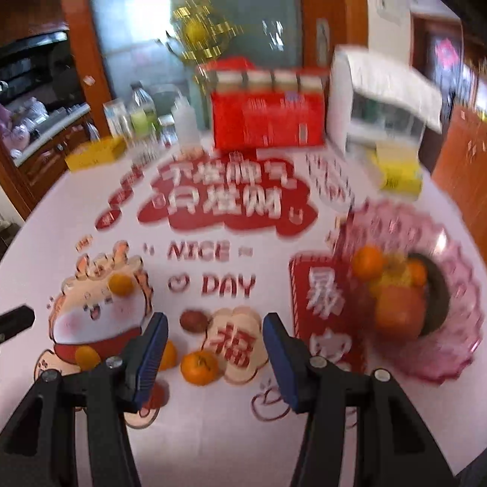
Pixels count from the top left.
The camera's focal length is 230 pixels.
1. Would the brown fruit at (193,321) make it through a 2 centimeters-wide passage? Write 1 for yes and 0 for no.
0
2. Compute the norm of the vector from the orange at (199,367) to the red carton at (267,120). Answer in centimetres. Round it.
about 49 centimeters
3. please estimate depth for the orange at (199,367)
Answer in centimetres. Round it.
about 20 centimeters
